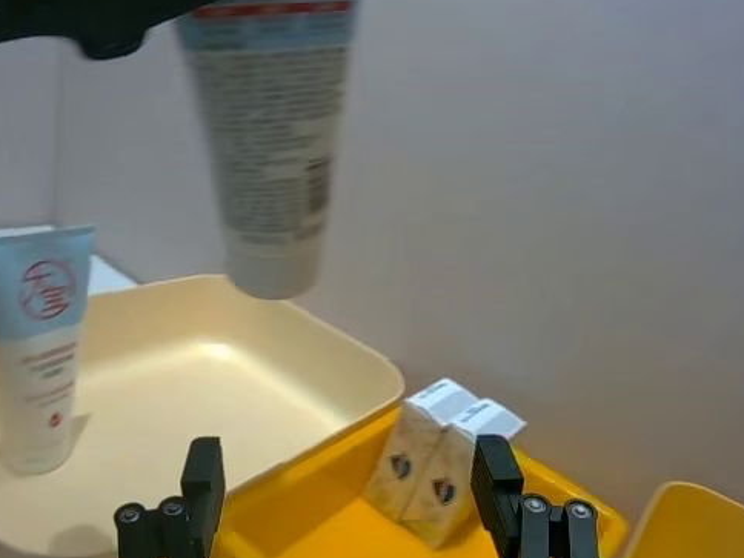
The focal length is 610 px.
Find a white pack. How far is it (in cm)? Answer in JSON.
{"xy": [429, 411], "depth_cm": 42.5}
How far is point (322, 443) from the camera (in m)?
0.41
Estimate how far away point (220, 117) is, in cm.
21.9
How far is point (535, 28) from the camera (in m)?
0.40
